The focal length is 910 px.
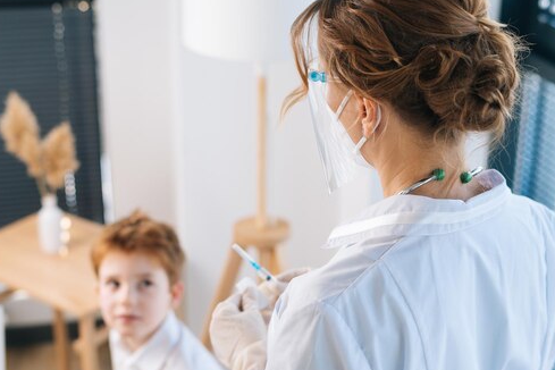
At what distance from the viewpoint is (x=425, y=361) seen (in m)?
1.12

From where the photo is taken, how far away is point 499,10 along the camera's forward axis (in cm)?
213

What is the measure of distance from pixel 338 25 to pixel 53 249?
6.36 ft

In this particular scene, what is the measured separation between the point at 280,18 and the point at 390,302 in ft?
3.72

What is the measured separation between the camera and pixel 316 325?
1.10 metres

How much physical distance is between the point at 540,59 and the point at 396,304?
1099 millimetres

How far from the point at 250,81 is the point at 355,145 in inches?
62.4

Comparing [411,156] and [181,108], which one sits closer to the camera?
[411,156]

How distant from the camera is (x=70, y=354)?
3.28m

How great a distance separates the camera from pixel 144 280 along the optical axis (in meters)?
1.99

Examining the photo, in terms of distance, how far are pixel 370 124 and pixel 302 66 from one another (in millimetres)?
178

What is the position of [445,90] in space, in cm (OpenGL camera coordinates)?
(21, 12, -112)

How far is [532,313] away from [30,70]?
222 cm

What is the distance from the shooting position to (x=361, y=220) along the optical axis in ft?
4.02

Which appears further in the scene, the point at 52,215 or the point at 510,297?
the point at 52,215

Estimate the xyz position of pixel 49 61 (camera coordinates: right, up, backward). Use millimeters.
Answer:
(-765, 413, -3072)

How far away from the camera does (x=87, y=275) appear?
2.76m

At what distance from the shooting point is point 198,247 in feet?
9.75

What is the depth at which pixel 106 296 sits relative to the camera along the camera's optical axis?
6.54ft

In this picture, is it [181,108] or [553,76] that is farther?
[181,108]

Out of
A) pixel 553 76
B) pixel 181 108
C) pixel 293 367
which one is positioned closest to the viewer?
pixel 293 367

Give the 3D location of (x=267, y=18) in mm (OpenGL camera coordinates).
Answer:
(-23, 382, -2103)

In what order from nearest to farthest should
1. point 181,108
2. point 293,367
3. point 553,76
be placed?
point 293,367, point 553,76, point 181,108
